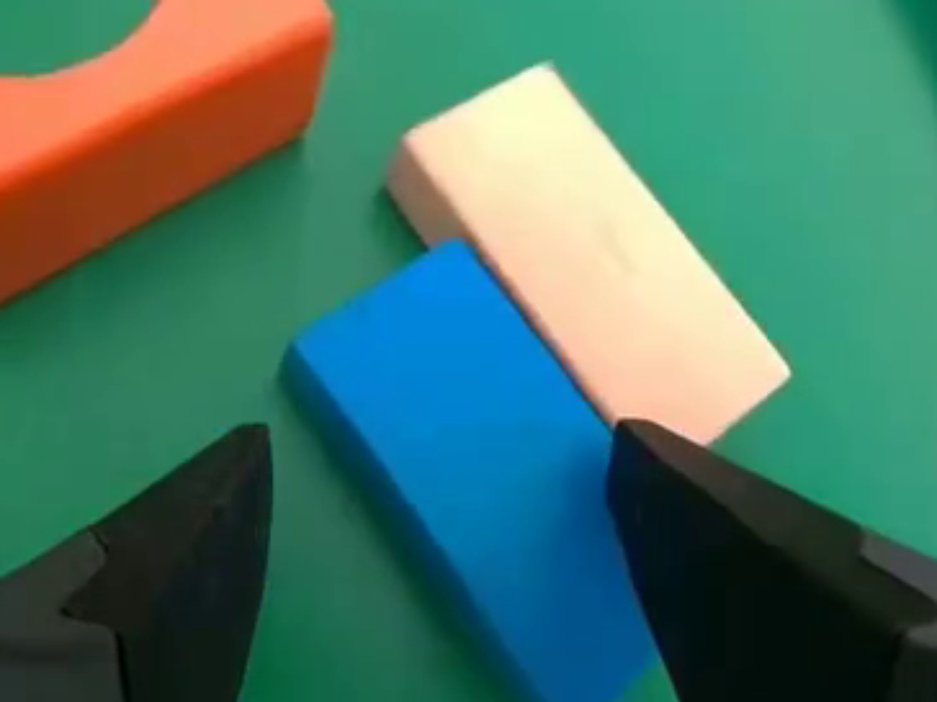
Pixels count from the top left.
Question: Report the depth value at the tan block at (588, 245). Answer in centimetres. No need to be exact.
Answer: 12 centimetres.

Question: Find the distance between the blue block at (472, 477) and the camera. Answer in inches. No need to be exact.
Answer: 4 inches.

